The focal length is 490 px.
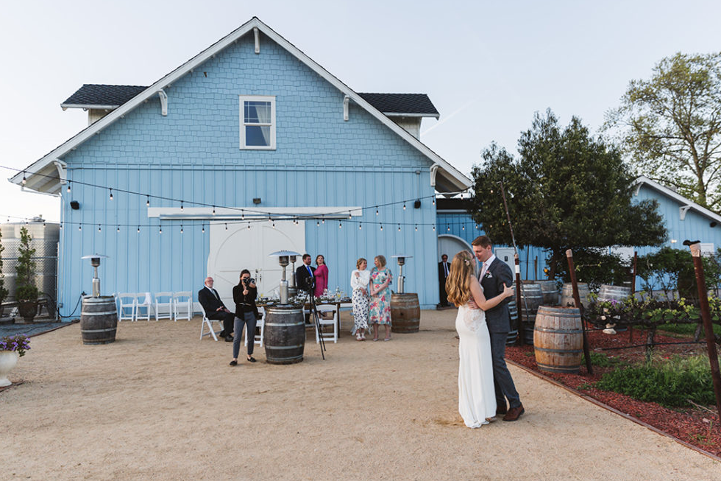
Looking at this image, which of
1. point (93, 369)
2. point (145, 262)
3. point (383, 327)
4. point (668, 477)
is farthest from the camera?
point (145, 262)

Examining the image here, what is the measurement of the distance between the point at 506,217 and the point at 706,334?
10.2 metres

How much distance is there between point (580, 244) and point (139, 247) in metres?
12.6

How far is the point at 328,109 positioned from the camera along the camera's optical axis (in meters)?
14.8

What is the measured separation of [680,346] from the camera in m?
8.39

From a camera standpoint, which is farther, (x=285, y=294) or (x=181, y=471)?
(x=285, y=294)

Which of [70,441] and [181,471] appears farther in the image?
[70,441]

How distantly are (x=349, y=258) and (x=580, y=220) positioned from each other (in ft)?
21.9

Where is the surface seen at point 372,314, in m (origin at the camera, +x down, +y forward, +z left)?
(1.48, 9.68, -0.24)

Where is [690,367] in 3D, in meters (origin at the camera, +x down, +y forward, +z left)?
(1.61, 6.12, -4.20)

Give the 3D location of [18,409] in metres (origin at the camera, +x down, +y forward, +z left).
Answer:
(1.83, 5.30, 3.70)

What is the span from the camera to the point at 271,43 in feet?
48.1

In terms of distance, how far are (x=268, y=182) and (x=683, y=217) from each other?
53.0ft

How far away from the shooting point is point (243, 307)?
7.73 meters

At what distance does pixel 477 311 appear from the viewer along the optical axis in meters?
4.50

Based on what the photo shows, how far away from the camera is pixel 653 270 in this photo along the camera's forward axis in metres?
15.3

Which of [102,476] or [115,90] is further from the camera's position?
[115,90]

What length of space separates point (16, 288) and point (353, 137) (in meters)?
10.7

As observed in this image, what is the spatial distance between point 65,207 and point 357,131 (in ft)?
28.0

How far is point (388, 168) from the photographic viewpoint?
14852 millimetres

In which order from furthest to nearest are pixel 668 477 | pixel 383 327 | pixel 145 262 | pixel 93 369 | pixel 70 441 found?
pixel 145 262 > pixel 383 327 > pixel 93 369 > pixel 70 441 > pixel 668 477

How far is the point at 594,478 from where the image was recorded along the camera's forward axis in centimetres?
338

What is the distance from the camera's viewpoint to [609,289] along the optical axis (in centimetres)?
1068
